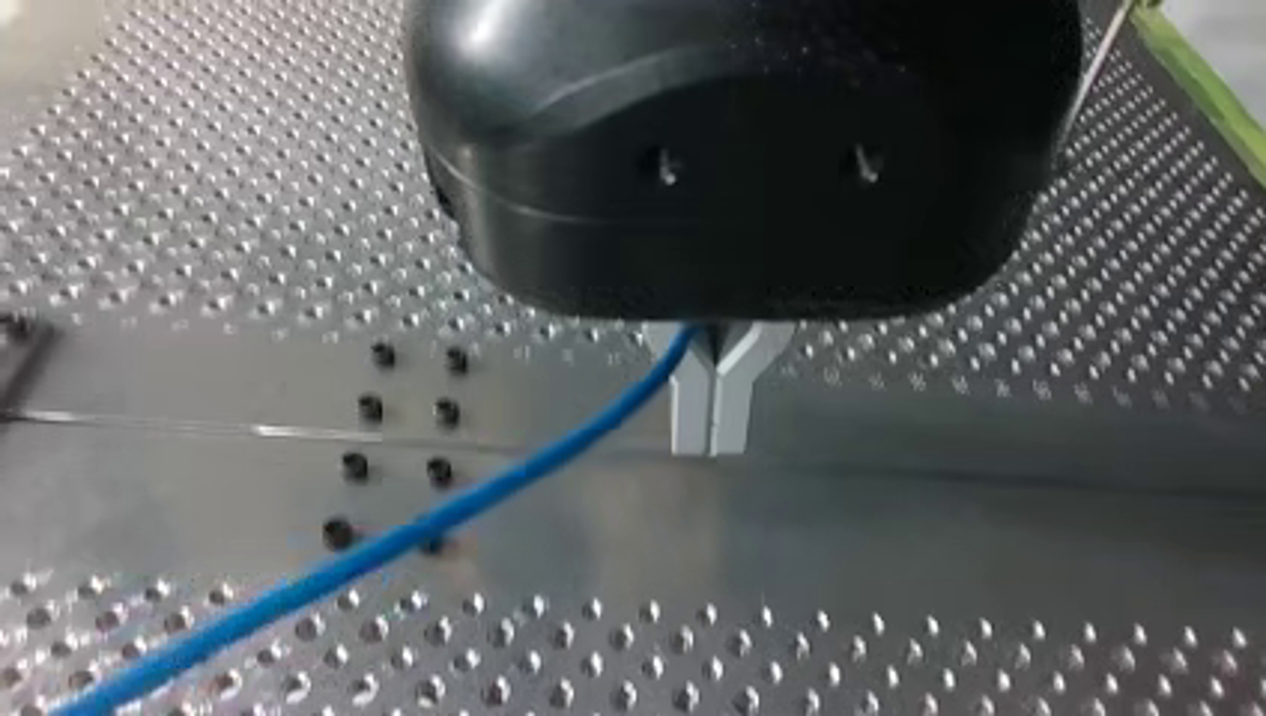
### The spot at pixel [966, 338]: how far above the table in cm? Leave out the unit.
0.0

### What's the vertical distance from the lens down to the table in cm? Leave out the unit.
27.2

